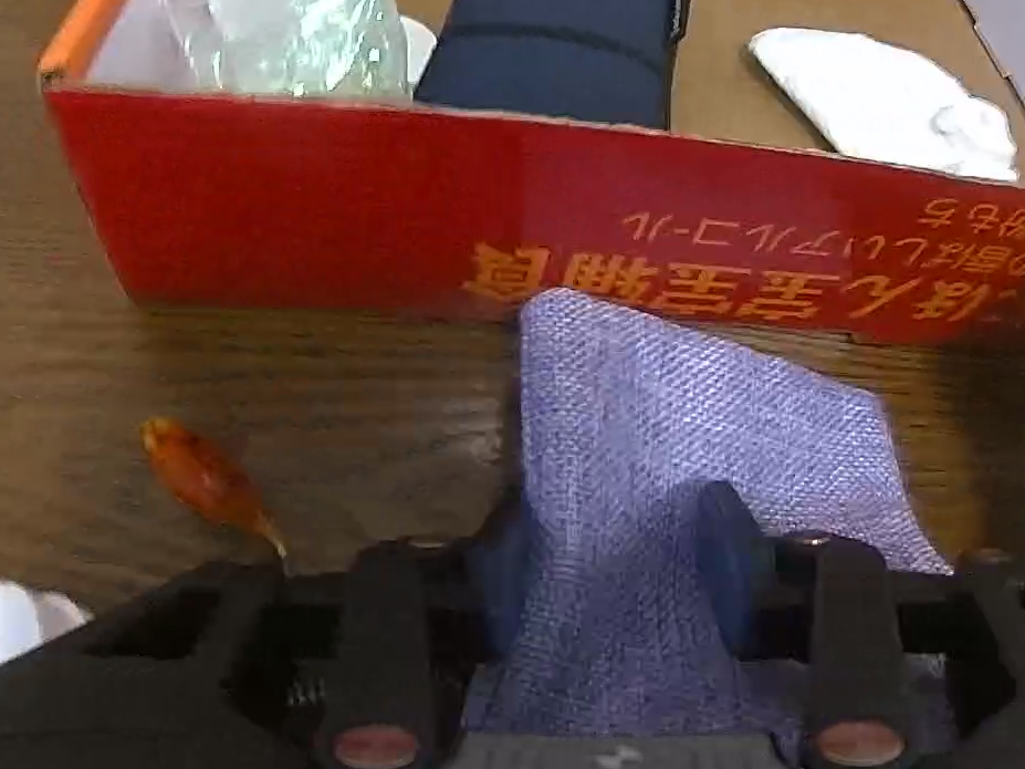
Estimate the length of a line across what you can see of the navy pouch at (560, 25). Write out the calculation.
True size ≈ 6.9 cm
Endpoints: (448, 13), (678, 39)
Size in the image = √((678 − 448)² + (39 − 13)²) = 231 px
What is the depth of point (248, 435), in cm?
17.0
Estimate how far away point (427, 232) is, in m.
0.166
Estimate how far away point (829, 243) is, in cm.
17.7
